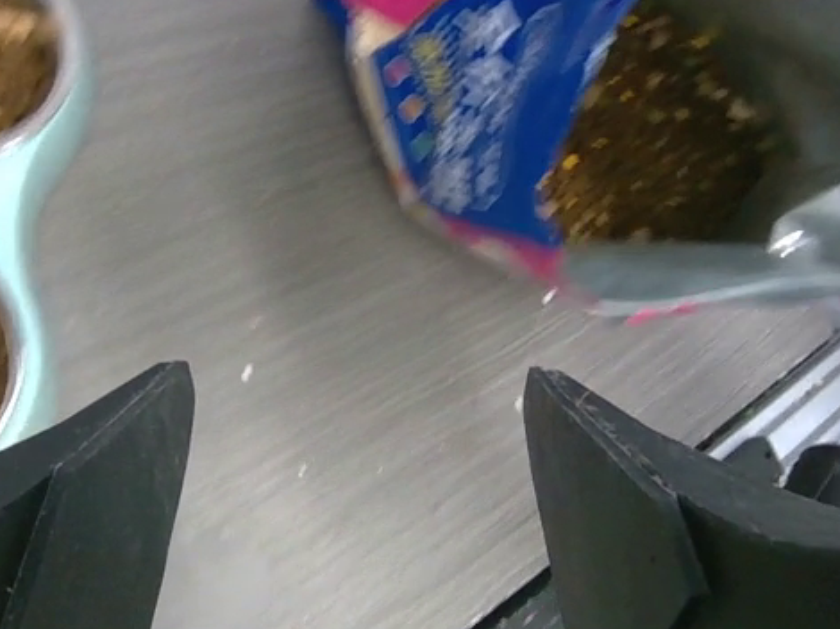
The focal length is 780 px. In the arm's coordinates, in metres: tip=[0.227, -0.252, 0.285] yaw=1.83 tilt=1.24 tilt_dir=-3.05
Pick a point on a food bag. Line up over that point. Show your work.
Food bag: at (778, 88)
Spot straight below the gripper: (101, 479)
Offset right in the image ≈ 0.288 m
Offset up in the image ≈ 0.199 m
Image right, in the arm's axes = (cos(yaw), sin(yaw)) = (cos(1.83), sin(1.83)) = (-0.256, 0.967)
Image up, in the arm's axes = (-sin(yaw), cos(yaw)) = (-0.967, -0.256)
Move = offset right × image right + offset up × image up = 0.288 × (-0.256, 0.967) + 0.199 × (-0.967, -0.256) = (-0.266, 0.228) m
Goal = tip + move = (0.227, -0.252) + (-0.266, 0.228) = (-0.039, -0.024) m
Distance to move = √((-0.266)² + 0.228²) = 0.350 m
Lined up to begin with (within 0.02 m)? 0.350 ≥ 0.02, so no
